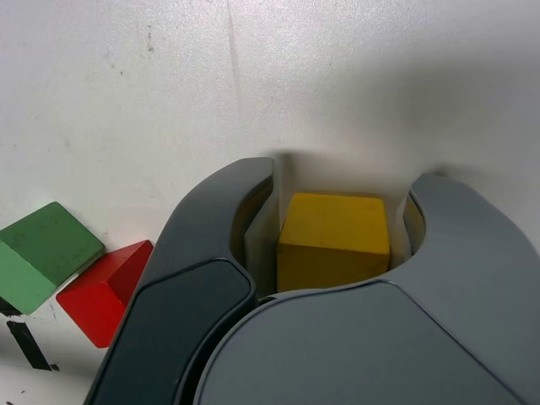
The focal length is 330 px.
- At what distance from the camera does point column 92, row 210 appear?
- 0.194 metres
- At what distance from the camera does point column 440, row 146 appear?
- 0.137 metres
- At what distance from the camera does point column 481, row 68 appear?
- 0.121 metres
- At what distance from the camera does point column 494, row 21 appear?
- 0.114 metres
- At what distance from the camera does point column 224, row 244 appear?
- 0.081 metres
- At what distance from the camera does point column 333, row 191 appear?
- 0.156 metres
